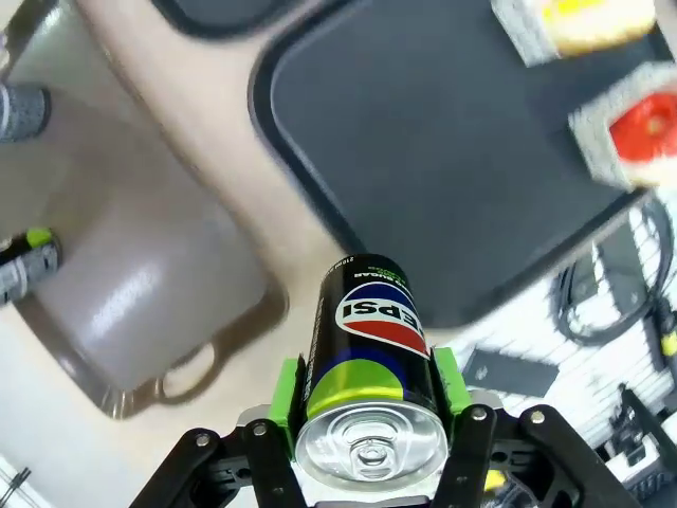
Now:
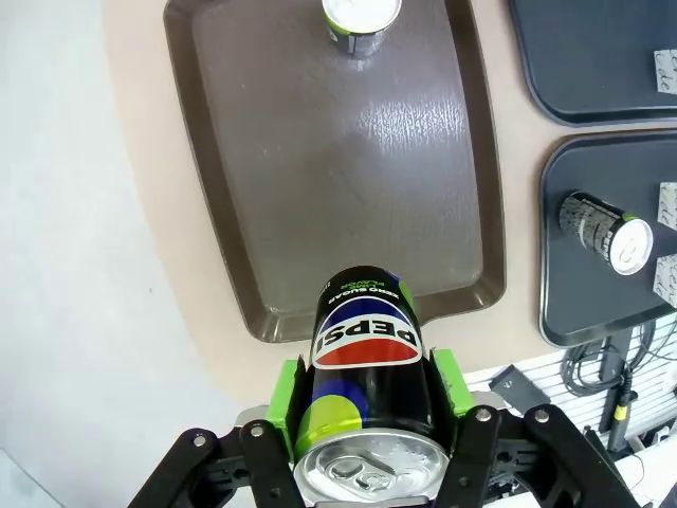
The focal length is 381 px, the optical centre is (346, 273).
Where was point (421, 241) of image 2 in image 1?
[174, 273]
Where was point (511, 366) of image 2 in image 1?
[476, 351]
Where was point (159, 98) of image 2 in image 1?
out of view
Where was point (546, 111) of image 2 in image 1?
[214, 36]
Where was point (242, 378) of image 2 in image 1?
[143, 456]
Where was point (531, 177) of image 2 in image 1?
[250, 125]
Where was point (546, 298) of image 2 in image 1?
hidden
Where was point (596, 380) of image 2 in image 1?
[616, 318]
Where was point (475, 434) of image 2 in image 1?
on the gripper
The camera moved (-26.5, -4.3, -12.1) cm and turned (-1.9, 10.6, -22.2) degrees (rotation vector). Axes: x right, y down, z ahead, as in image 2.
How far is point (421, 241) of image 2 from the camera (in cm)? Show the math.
In image 1: (174, 273)
Lens distortion: too large to triangulate
Depth by eye ≈ 39.4 cm
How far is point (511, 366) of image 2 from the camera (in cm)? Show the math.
In image 1: (476, 351)
Lens distortion: too large to triangulate
Depth by eye ≈ 64.3 cm
